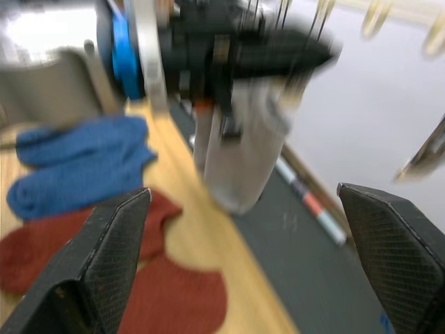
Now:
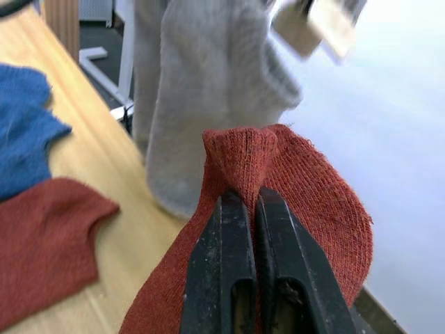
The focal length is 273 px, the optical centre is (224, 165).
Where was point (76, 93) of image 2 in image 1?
[163, 131]
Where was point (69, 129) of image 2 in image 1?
[156, 156]
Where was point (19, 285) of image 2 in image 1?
hidden
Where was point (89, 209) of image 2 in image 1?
[163, 208]
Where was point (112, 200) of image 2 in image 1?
[179, 205]
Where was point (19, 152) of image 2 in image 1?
[126, 170]
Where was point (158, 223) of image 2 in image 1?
[208, 223]
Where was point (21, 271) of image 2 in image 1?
hidden
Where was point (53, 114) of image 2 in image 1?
[148, 146]
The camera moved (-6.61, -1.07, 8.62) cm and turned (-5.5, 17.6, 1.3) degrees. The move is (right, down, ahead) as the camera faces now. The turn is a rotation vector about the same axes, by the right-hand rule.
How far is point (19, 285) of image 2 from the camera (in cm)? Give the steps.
Same point in image 1: hidden, so can't triangulate
Depth ≈ 17.9 cm
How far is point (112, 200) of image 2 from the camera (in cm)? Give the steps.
Same point in image 1: (179, 205)
Lens distortion: small
With the camera's turn undone = (179, 205) rotated by (5.5, -17.6, -1.3) degrees = (87, 183)
Shift in x = 87 - 112 = -25 px
Pixels from centre = 87 - 224 = -137 px
Depth = (focal length × move right - pixels from centre × move ahead) / shift = (273 × (-6.61) - (-137) × 8.62) / (-25) = (-1804.53 - (-1180.94)) / (-25) = -623.59 / (-25) = 24.9 cm
